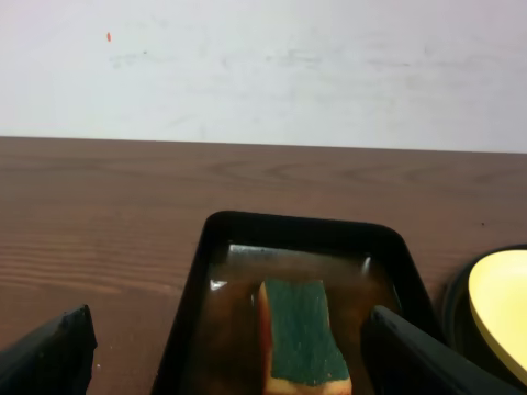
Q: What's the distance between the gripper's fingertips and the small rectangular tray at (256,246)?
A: 0.275 meters
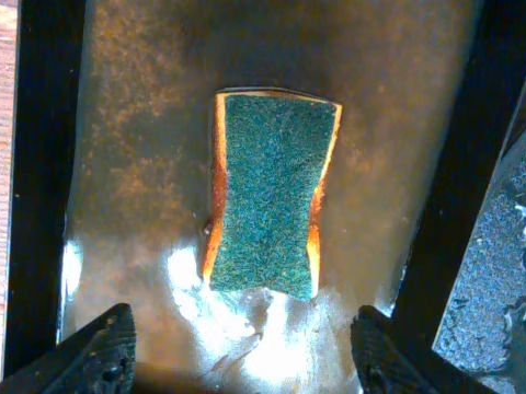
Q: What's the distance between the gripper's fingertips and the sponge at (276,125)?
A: 0.079 meters
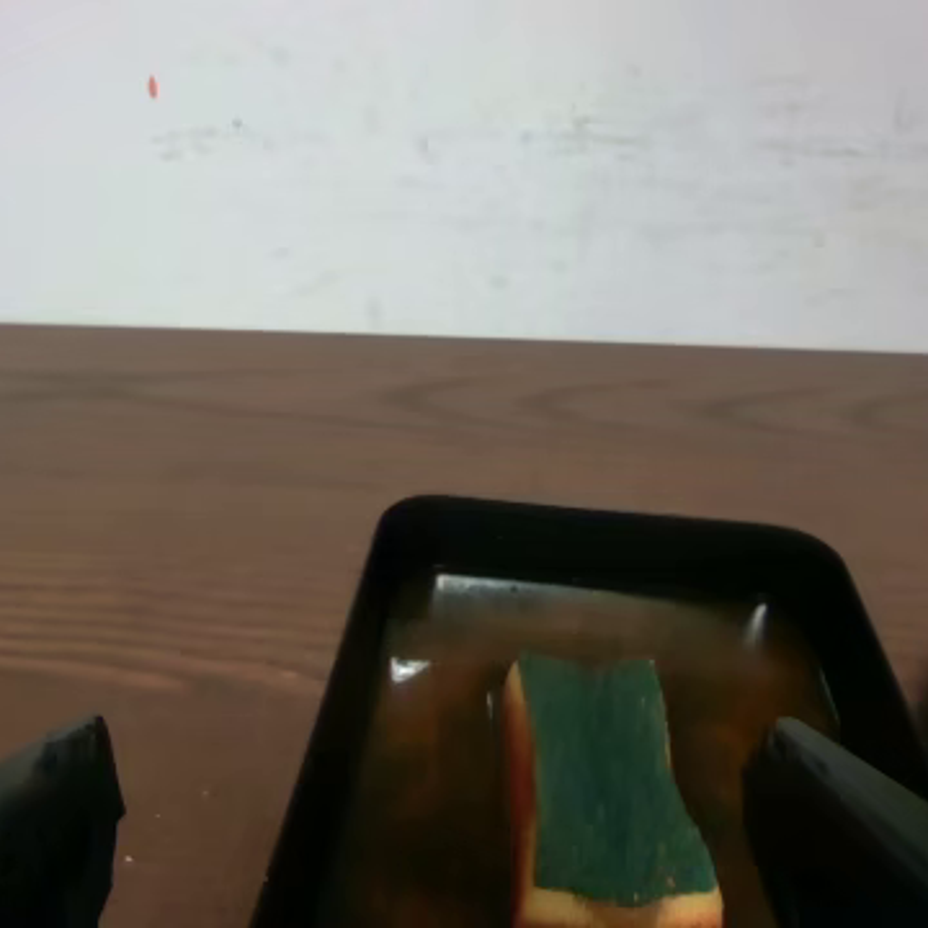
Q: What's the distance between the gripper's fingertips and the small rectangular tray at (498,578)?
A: 0.275 meters
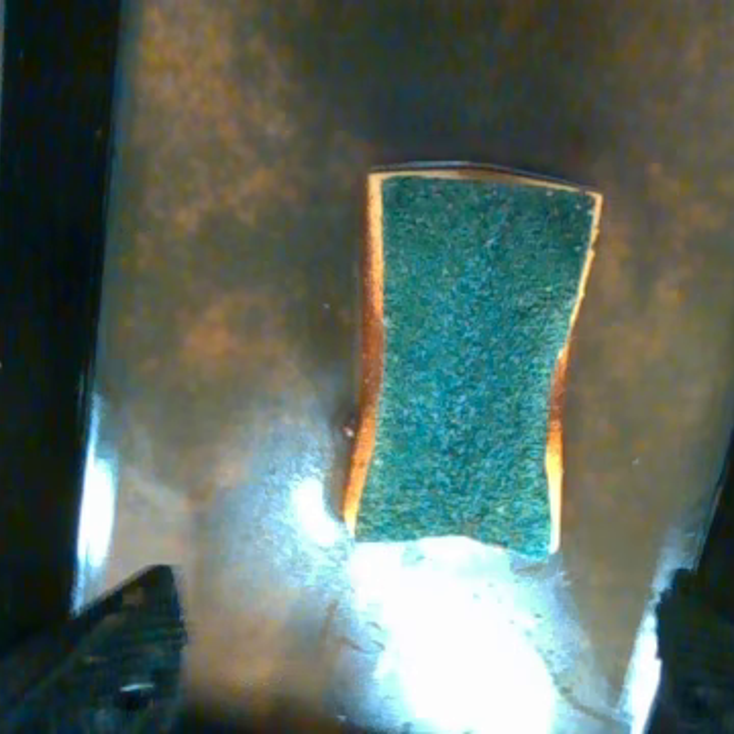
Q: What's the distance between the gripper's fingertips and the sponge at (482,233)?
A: 0.080 meters
